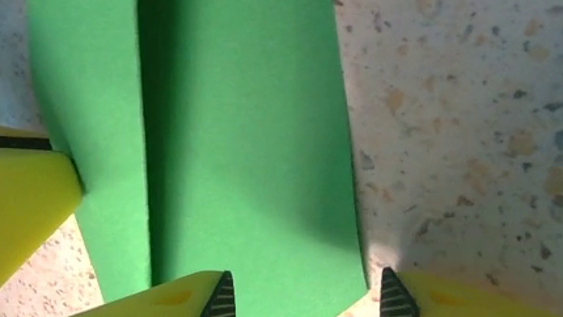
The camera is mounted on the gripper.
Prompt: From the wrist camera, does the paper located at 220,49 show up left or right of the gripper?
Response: Left

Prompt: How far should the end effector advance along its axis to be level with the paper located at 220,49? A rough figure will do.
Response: 0.03 meters

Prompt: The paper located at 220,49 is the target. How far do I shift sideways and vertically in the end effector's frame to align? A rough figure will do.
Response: 0.02 meters left; 0.04 meters up

